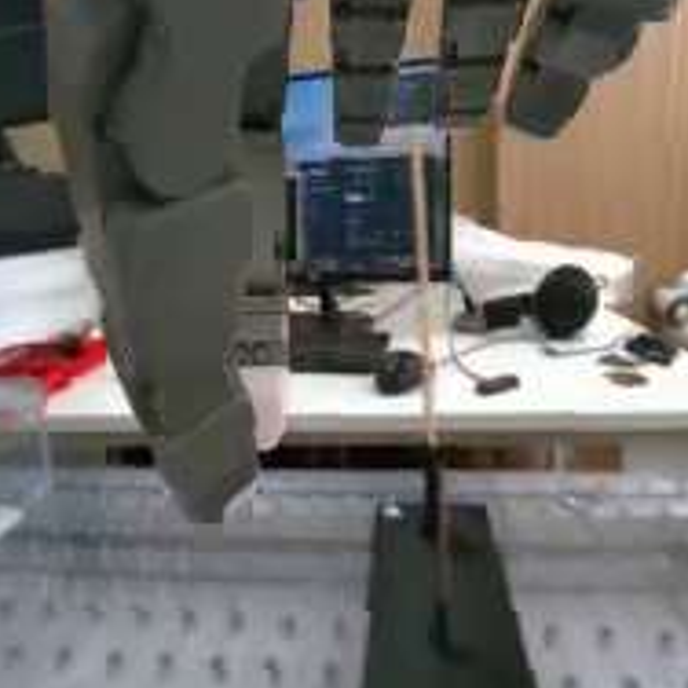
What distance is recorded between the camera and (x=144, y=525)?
12.52 inches

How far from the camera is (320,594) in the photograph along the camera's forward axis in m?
0.257

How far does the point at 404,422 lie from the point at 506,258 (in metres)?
0.456

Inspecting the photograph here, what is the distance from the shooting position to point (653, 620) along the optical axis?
23.2 cm

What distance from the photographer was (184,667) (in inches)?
8.72

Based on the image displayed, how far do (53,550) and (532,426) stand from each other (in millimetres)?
516

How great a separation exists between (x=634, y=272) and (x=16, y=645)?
1.098 metres

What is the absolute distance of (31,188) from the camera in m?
1.113

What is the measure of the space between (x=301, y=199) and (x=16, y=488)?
0.727 meters

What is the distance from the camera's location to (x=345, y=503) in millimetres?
332

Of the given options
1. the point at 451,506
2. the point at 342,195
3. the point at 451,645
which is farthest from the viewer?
the point at 342,195

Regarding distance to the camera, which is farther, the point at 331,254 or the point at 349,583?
the point at 331,254

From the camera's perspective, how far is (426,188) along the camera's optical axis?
930mm

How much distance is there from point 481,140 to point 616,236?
73.4 cm

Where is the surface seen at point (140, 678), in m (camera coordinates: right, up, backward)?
(-0.087, -0.108, -0.218)

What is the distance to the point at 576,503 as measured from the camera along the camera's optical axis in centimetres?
31.9

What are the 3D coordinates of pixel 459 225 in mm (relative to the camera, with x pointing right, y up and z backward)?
(227, 177, -983)

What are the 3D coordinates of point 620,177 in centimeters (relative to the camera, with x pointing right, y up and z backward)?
(130.1, 59.1, -232.0)

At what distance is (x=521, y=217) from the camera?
236.2cm

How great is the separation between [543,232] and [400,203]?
166.9 centimetres

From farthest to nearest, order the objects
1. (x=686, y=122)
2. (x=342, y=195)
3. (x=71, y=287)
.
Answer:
(x=686, y=122) → (x=71, y=287) → (x=342, y=195)

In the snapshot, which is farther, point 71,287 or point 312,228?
point 71,287

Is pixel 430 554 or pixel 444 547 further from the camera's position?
pixel 430 554
